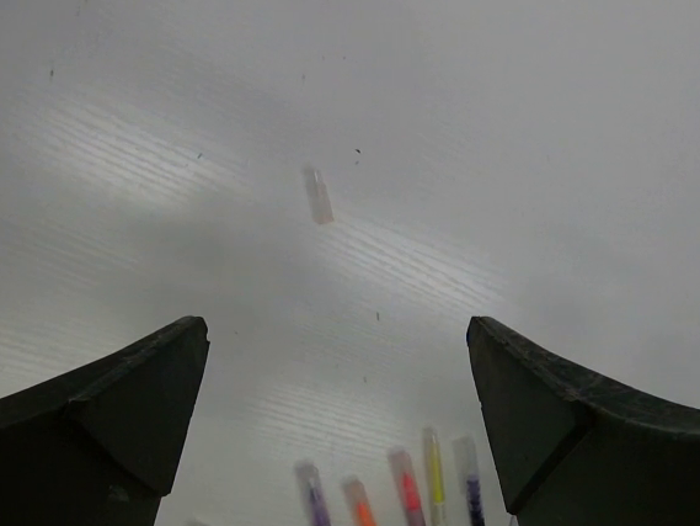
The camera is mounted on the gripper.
the surface at (x=396, y=176) distance from viewpoint = 31.0 cm
camera depth of the surface at (x=247, y=36) = 27.5 cm
line length the surface at (x=396, y=176) to the surface at (x=482, y=81) = 8.9 cm
the surface at (x=303, y=35) z distance from camera = 28.5 cm
distance from the surface at (x=660, y=182) to the surface at (x=683, y=402) = 19.3 cm
the surface at (x=369, y=481) camera distance = 32.6 cm
line length the surface at (x=303, y=35) to the surface at (x=369, y=481) = 28.9 cm
